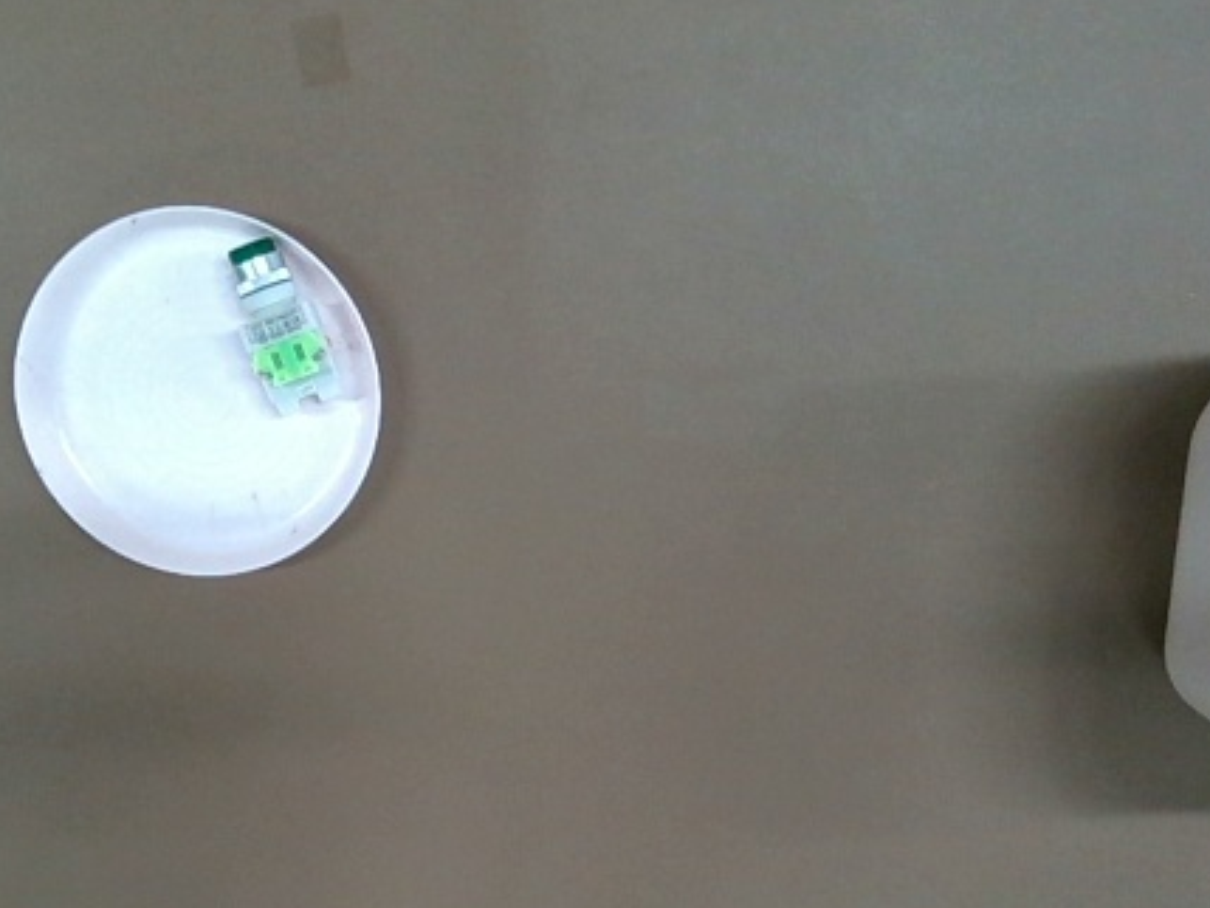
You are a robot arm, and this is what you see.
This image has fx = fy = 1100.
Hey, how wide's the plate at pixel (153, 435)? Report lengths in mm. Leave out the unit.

184

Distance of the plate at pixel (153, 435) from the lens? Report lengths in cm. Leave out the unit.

56.9

